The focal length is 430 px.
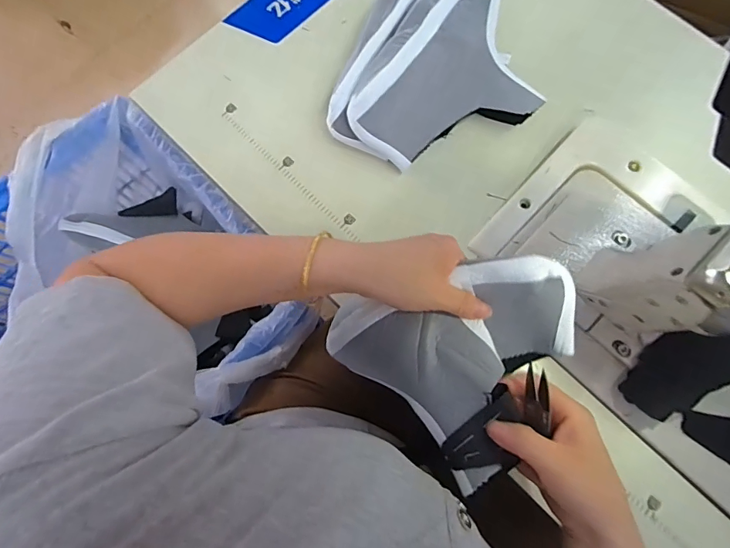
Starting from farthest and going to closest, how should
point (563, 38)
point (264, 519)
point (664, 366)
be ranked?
point (563, 38)
point (664, 366)
point (264, 519)

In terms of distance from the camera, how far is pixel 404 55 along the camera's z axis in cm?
47.5

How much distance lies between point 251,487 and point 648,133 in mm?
523

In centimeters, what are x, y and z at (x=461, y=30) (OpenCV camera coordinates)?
(10.8, -27.3, 48.5)

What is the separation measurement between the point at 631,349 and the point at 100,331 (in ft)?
1.48

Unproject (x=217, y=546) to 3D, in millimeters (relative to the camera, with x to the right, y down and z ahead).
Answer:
(-66, 122, 195)

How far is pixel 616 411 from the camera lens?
0.42 meters

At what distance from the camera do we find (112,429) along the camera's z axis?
7.85 inches

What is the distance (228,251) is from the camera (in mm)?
344

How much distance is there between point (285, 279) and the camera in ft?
1.16

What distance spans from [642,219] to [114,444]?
0.47 metres

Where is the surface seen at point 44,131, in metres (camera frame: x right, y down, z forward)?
(-0.490, -0.218, 0.663)

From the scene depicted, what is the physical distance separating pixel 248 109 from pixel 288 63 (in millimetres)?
76

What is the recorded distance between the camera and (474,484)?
12.39 inches

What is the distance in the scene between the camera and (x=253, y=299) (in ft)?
1.17

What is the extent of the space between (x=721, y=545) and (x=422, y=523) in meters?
0.34

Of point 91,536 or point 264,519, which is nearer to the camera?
point 91,536

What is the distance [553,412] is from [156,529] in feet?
0.90

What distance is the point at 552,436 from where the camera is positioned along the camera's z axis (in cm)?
32.5

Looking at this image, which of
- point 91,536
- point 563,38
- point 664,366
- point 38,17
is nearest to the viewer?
point 91,536

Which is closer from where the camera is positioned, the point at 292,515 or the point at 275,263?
the point at 292,515

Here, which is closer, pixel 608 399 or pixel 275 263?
pixel 275 263

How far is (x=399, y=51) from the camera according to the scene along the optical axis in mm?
477
